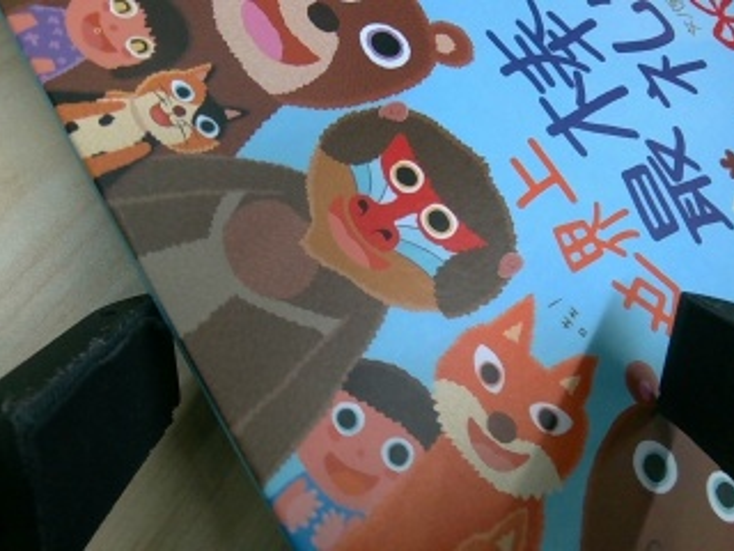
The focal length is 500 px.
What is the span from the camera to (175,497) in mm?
100

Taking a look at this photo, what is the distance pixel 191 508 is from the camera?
0.100m

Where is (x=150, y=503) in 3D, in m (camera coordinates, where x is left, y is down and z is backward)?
(0.043, 0.045, -0.098)

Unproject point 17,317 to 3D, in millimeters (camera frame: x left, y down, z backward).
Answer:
(71, 9, -102)

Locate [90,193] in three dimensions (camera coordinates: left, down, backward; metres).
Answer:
(0.063, -0.019, -0.113)

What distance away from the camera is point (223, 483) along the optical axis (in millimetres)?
103

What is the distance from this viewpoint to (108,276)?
4.29 inches

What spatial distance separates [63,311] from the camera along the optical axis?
0.104 meters

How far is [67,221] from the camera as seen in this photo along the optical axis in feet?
0.361

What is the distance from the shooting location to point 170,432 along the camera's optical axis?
103 millimetres

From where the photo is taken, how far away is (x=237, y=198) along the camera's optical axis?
0.264 feet

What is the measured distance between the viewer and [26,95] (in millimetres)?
116

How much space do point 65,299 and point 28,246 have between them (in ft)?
0.046

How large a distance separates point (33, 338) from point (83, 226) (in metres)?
0.026
